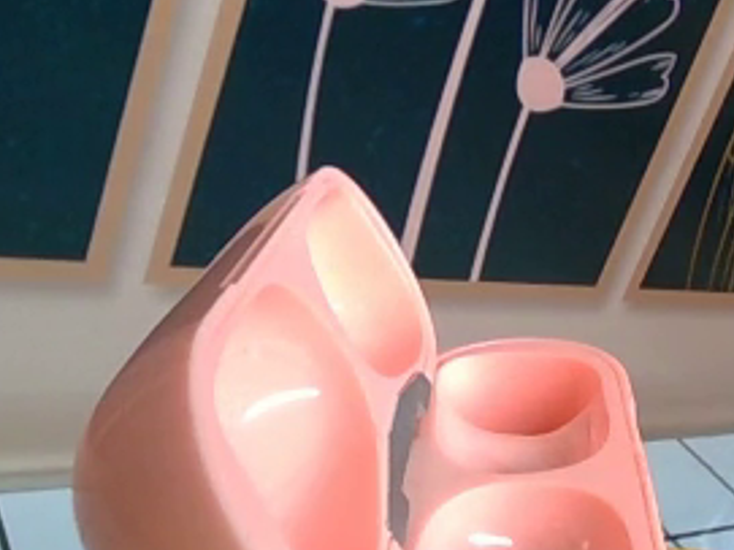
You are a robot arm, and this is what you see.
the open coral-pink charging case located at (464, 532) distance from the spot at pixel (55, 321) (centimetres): 51.1
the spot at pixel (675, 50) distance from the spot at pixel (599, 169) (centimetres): 9.0
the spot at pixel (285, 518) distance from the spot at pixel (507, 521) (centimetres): 1.8
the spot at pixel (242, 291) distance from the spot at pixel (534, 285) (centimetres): 64.3
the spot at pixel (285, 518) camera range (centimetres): 7.0
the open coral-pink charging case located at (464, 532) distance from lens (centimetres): 7.9
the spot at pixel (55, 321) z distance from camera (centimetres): 56.4
